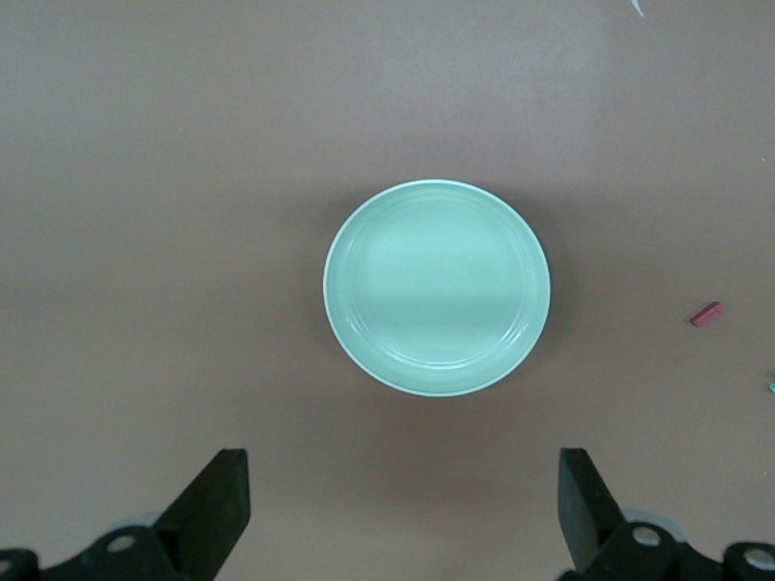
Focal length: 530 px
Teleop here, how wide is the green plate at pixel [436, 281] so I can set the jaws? ~7.7 inches.
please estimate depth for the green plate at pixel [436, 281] ~18.8 inches.
